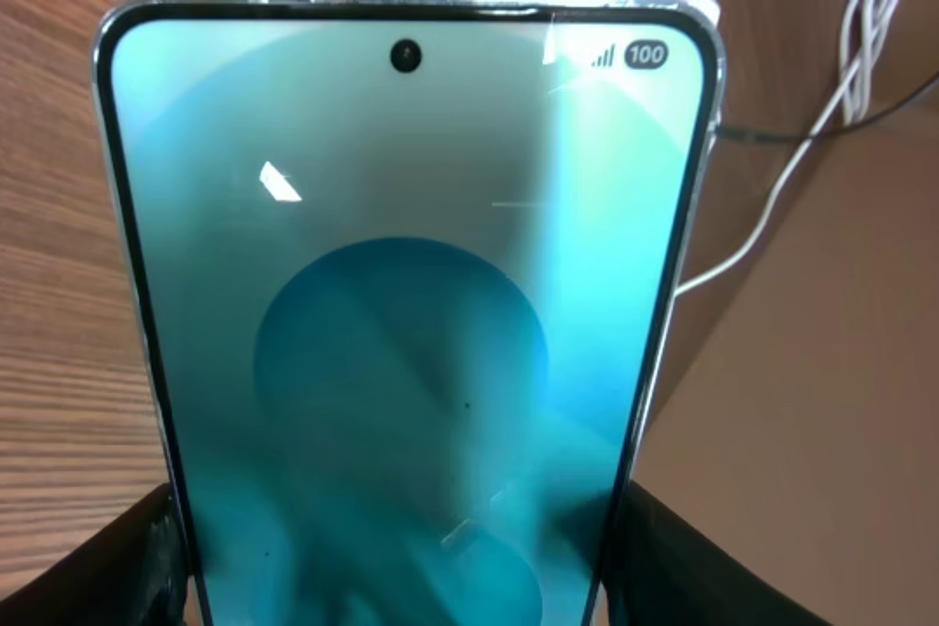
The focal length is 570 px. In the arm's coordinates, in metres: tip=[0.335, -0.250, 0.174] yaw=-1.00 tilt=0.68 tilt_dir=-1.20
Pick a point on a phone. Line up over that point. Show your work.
Phone: pixel (404, 173)
Spot straight below the gripper: (390, 513)
Gap right in the image ≈ 0.004 m
Gap up in the image ≈ 0.058 m
Image right, in the arm's axes = (cos(yaw), sin(yaw)) = (cos(-1.00), sin(-1.00)) = (0.540, -0.841)
Image up, in the arm's axes = (-sin(yaw), cos(yaw)) = (0.841, 0.540)
Move = gap right · image right + gap up · image up = 0.004 · (0.540, -0.841) + 0.058 · (0.841, 0.540) = (0.051, 0.028) m
Goal = tip + move = (0.335, -0.250) + (0.051, 0.028) = (0.386, -0.222) m
Distance to move = √(0.051² + 0.028²) = 0.058 m
Lined up before moving (within 0.02 m)? 0.058 ≥ 0.02, so no
